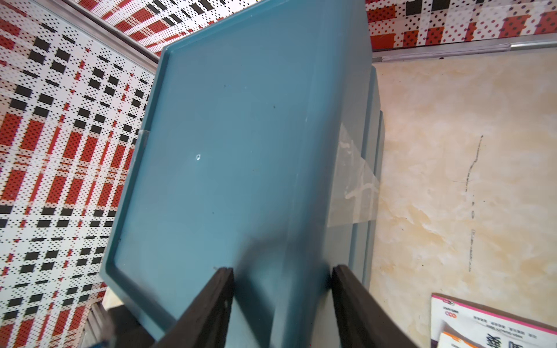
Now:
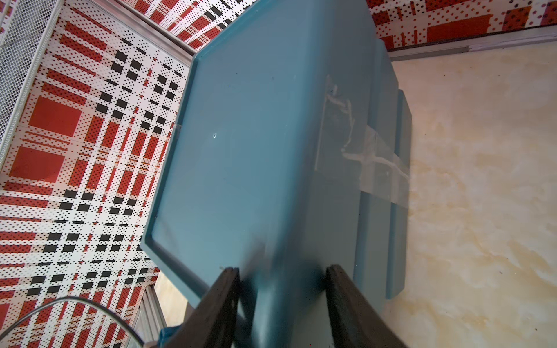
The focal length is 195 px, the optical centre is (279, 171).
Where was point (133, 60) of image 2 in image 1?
[59, 49]
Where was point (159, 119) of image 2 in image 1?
[98, 117]
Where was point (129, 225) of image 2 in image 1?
[65, 238]
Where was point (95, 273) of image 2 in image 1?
[20, 299]
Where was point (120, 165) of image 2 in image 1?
[48, 170]
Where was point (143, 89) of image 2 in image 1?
[74, 83]
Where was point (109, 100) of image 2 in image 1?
[28, 95]
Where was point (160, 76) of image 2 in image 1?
[96, 70]
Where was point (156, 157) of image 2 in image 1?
[96, 160]
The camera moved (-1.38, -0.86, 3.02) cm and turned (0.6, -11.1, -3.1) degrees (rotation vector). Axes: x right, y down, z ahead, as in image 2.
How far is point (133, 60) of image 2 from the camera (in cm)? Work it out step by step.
Same point in image 1: (59, 49)
Lens distortion: small, but non-square pixels can throw off triangulation
Depth by eye ≈ 55.1 cm
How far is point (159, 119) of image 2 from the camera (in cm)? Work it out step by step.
Same point in image 1: (98, 117)
Lens distortion: small
With the camera's turn undone = (98, 117) rotated by (-0.6, 11.1, 3.1) degrees = (161, 119)
Parallax in x = 161 − 159 = 2 px, too small to triangulate
Depth by eye ≈ 62.8 cm
